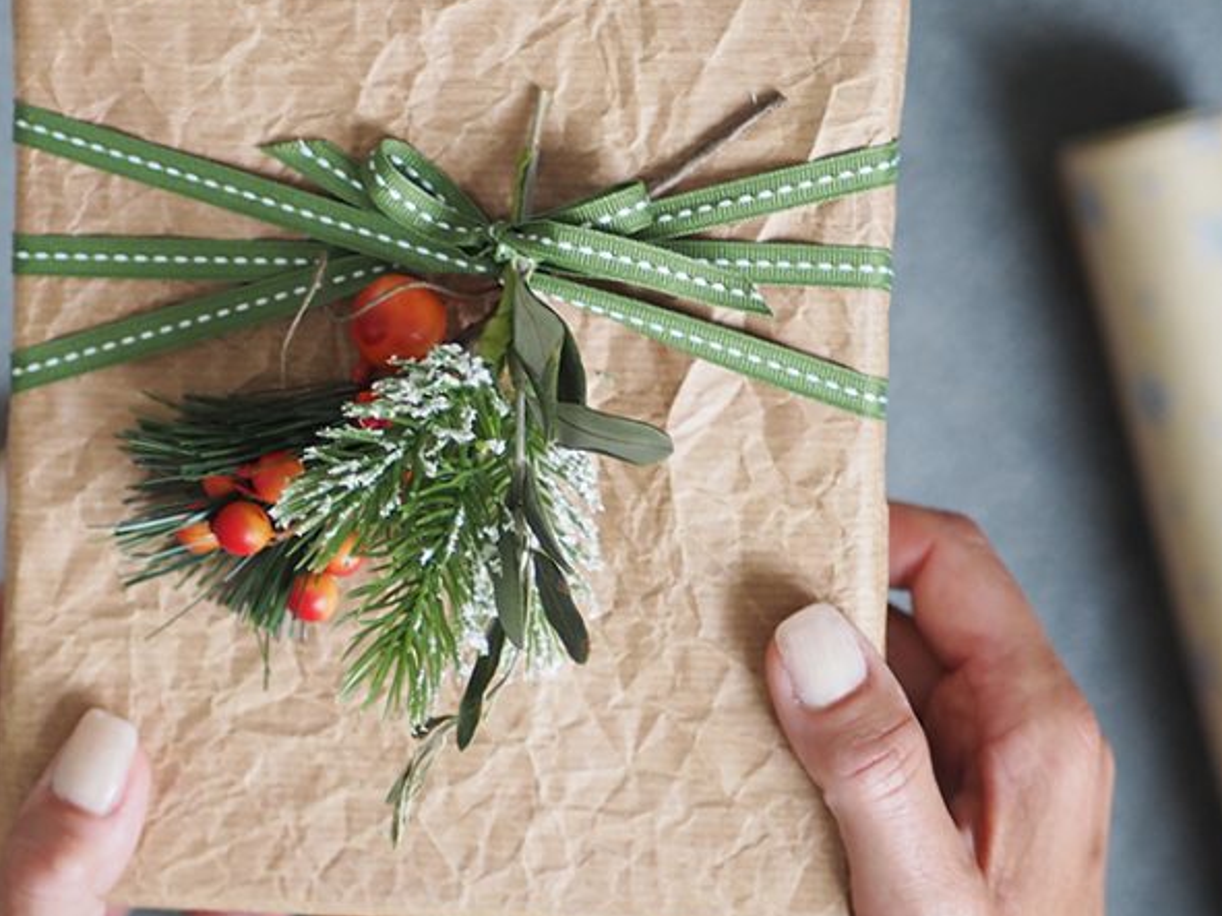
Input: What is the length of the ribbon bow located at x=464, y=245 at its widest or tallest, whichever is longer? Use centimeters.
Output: Best guess, 18.9 cm.
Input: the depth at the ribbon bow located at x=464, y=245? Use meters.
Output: Roughly 0.457 m.
